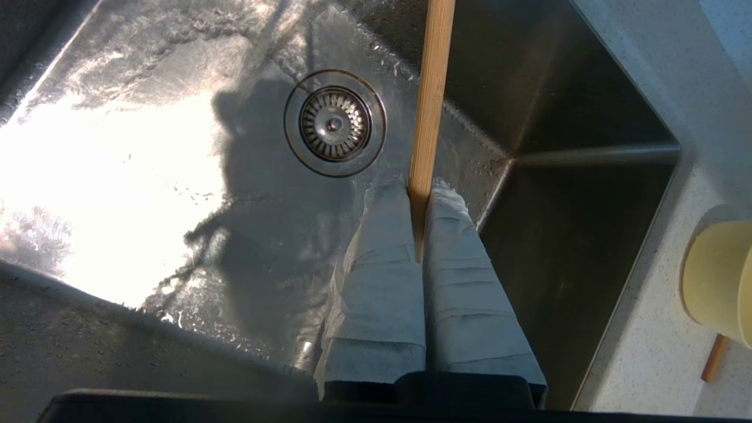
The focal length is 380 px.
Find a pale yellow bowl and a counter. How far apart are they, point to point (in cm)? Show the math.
Pale yellow bowl: pixel (719, 276), depth ≈ 31.8 cm
Counter: pixel (651, 346), depth ≈ 33.9 cm
Difference across the image ≈ 7.9 cm
Depth difference = 33.9 - 31.8 = 2.1 cm
Distance = √(difference across the image² + depth difference²) = √(7.9² + 2.1²) = 8.2 cm
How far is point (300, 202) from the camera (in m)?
0.41
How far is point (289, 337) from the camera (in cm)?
41.3
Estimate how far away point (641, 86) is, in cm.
31.0
